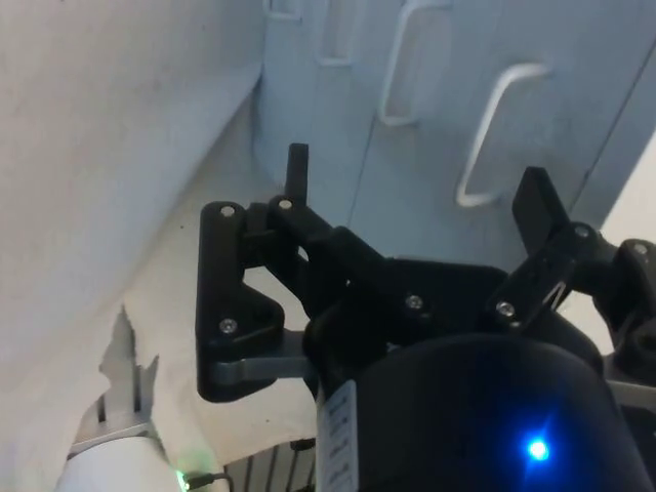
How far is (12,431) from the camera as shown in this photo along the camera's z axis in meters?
0.646

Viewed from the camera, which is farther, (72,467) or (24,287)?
(72,467)

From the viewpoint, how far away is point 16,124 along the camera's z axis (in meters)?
0.461

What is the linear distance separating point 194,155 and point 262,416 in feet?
1.514

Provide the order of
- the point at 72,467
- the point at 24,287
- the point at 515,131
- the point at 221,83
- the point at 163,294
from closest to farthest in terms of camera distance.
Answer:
the point at 515,131
the point at 221,83
the point at 24,287
the point at 163,294
the point at 72,467

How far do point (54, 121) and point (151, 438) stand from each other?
1.376 feet

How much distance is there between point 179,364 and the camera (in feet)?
2.314

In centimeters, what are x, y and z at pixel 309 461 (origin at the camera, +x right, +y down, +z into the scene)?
(-3.4, 33.6, 102.8)

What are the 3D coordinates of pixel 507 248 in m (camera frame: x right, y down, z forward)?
(0.085, -0.004, 0.297)

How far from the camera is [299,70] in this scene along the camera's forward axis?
456 mm

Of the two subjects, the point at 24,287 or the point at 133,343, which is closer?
the point at 24,287

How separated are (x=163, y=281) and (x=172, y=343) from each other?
9.2 centimetres

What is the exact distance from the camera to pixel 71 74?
0.456 metres

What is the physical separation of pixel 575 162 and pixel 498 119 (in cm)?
4.6

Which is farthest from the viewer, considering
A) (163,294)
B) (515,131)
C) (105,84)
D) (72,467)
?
(72,467)

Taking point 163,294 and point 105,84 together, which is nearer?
point 105,84

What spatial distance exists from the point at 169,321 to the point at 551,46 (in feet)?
1.652

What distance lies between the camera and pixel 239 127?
1.775 feet

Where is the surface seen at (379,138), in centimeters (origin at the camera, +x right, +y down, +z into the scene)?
(3.0, -7.2, 37.9)

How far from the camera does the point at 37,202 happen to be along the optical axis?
50.6cm

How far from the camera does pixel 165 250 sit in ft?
1.961

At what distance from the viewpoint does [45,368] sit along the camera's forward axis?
2.015 ft

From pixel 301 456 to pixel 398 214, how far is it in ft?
2.360
